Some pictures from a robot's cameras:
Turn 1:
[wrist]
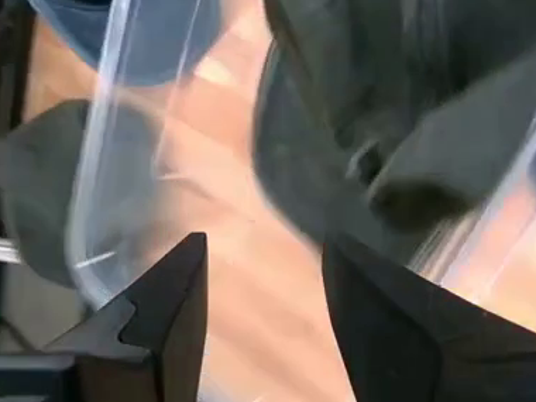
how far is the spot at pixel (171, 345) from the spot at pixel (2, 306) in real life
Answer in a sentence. The spot at pixel (171, 345) lies at a distance from the spot at pixel (2, 306) of about 71.2 centimetres.
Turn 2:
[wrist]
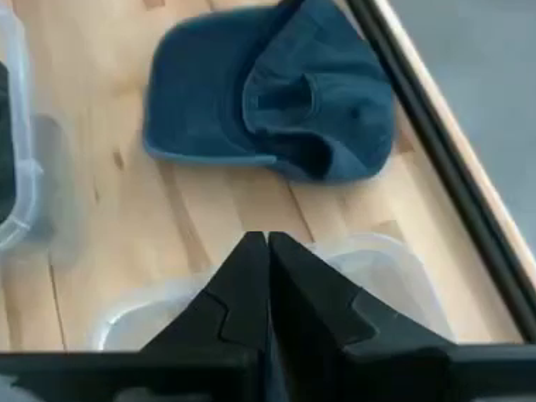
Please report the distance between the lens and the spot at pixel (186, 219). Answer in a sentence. Seen from the camera, the spot at pixel (186, 219) lies at a depth of 42.1 centimetres.
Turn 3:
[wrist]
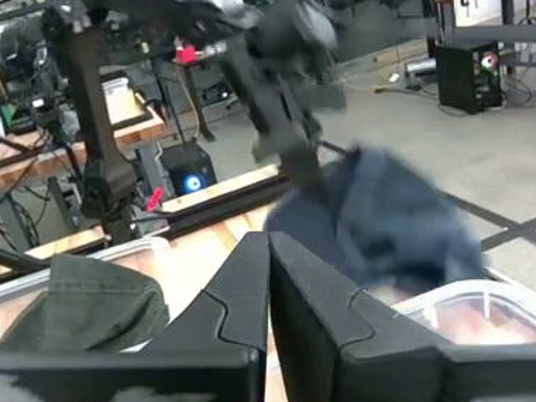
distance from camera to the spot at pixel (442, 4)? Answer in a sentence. Measured from the camera, the spot at pixel (442, 4) is 375.1 centimetres away.
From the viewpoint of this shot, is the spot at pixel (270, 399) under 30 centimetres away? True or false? false
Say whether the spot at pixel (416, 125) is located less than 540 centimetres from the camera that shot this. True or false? true
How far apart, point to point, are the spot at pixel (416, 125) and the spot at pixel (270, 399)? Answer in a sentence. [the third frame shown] The distance separating the spot at pixel (416, 125) and the spot at pixel (270, 399) is roughly 346.5 centimetres.
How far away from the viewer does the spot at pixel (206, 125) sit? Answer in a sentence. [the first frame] From the lens, the spot at pixel (206, 125) is about 37.5 centimetres away.
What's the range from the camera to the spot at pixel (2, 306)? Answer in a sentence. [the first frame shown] The camera depth at the spot at pixel (2, 306) is 65.3 centimetres.
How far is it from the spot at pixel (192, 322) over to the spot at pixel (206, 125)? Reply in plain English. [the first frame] Straight-line distance, the spot at pixel (192, 322) to the spot at pixel (206, 125): 30.8 centimetres.
